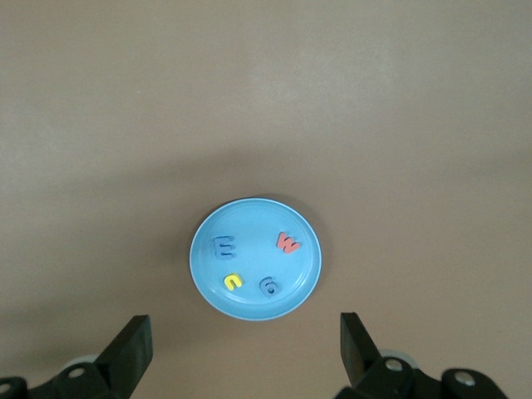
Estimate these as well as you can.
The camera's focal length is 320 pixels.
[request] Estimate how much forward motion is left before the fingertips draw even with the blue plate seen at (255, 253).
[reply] approximately 33.3 centimetres
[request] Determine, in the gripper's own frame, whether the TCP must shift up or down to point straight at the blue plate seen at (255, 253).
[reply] down
